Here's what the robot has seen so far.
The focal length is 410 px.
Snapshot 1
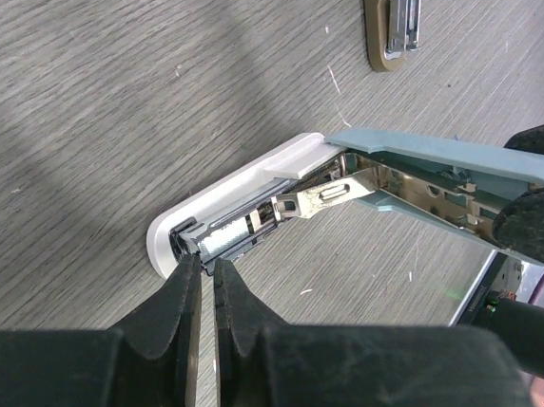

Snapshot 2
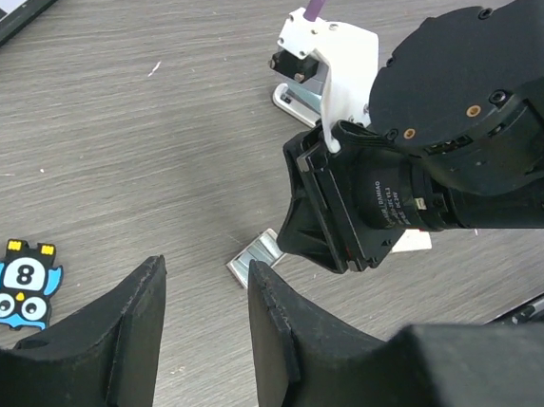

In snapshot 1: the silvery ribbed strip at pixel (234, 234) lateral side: right
